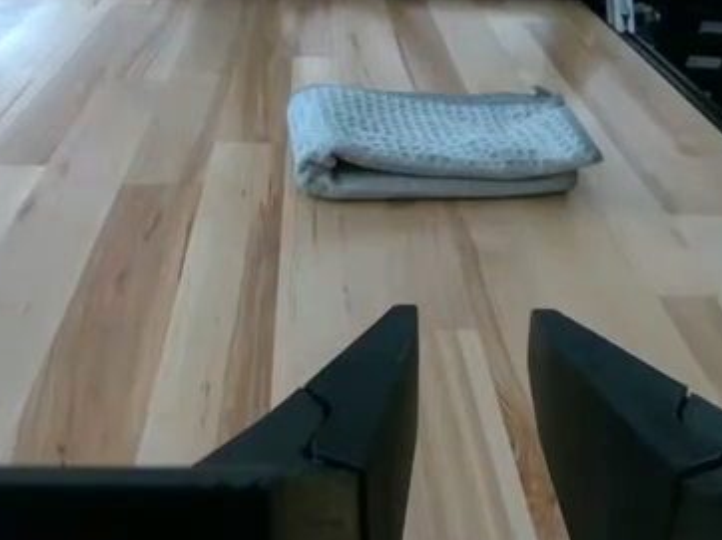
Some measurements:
Input: Horizontally speaking, is the cloth at (385, 146) right of the tool tip? (yes/no)
Output: no
Input: Is the cloth at (385, 146) still farther away than 19 cm along the line the tool tip is pointing? (yes/no)
Output: yes
